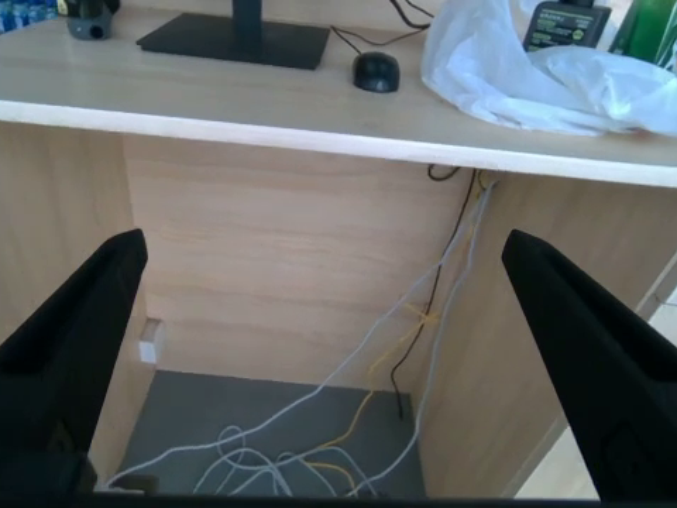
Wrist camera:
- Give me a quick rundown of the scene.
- A light wood desk with an open space underneath, seen between two black gripper jaws. On top there's a black stand base, a computer mouse and a white plastic bag with bottles at it. White, yellow and black cables hang down below the desktop, with some tangled on the grey floor.
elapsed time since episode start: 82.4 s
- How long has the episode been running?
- It's been running for 82.4 s.
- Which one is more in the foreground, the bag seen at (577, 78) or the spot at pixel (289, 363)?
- the bag seen at (577, 78)
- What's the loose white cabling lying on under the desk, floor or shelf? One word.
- Floor
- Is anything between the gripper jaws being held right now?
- No, nothing held
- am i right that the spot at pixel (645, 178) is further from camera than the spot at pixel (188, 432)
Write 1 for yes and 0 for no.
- 0
